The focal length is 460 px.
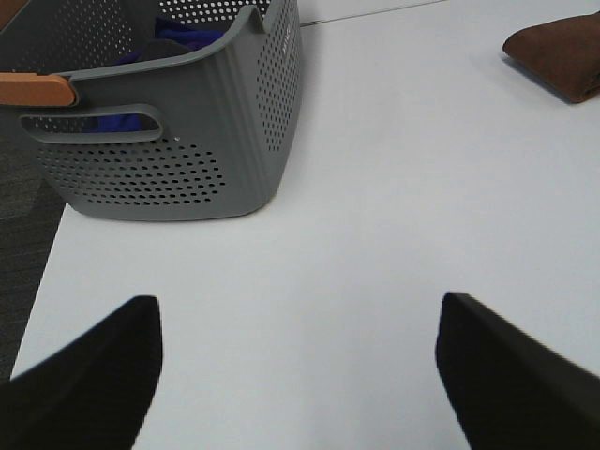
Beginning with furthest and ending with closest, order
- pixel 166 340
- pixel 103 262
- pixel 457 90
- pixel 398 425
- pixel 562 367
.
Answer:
pixel 457 90
pixel 103 262
pixel 166 340
pixel 398 425
pixel 562 367

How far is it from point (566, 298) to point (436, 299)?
9.9cm

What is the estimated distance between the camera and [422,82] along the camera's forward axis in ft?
1.87

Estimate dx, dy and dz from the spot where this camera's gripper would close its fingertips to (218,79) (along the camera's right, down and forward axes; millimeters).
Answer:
(-58, -123, 218)

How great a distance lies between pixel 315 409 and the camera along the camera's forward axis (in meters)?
0.34

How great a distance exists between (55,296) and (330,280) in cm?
26.3

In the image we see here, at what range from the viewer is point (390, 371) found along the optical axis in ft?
1.16

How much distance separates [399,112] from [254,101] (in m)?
0.22

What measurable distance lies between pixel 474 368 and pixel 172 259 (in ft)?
1.27

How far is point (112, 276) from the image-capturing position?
450 millimetres

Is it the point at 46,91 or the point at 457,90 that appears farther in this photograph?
the point at 457,90

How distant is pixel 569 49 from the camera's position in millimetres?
505

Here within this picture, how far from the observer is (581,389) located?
75mm

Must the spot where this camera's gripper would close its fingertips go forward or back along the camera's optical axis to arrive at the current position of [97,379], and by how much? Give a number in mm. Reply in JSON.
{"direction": "back", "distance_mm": 36}

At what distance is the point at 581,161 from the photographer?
0.45 m

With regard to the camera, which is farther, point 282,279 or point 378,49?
point 378,49

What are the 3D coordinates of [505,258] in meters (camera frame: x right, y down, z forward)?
(0.178, 0.046, 0.399)

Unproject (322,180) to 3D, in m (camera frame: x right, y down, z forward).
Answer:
(0.026, -0.026, 0.489)

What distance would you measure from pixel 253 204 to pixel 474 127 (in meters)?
0.26

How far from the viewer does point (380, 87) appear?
22.63 inches

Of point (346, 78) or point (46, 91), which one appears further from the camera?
point (346, 78)

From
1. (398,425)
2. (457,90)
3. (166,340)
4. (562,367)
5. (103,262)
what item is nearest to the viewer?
(562,367)

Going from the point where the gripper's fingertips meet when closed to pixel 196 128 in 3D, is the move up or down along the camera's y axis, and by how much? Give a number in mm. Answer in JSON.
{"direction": "up", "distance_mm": 92}

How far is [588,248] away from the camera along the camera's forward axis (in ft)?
1.29

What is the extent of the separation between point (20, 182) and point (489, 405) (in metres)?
2.06

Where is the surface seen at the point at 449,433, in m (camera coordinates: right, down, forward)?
(0.104, 0.157, 0.321)

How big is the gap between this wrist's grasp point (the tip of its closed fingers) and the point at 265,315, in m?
0.29
